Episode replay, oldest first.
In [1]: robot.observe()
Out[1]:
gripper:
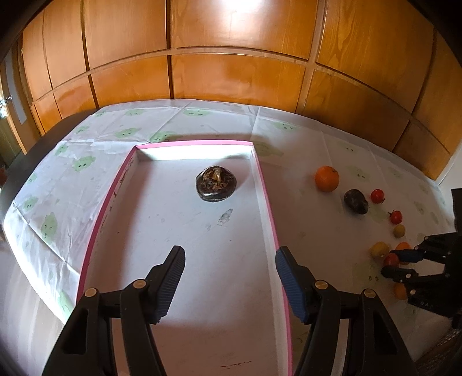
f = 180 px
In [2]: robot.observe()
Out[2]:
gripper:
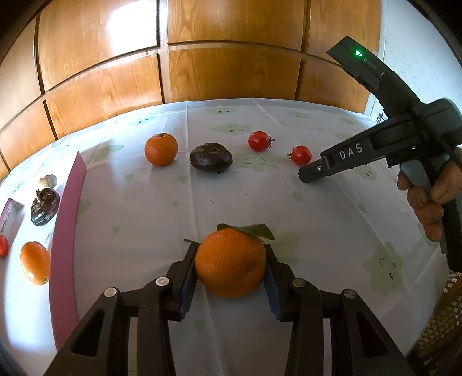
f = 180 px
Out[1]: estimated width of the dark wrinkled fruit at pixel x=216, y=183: 4.9 cm
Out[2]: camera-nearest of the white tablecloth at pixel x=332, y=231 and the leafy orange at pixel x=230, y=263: the leafy orange
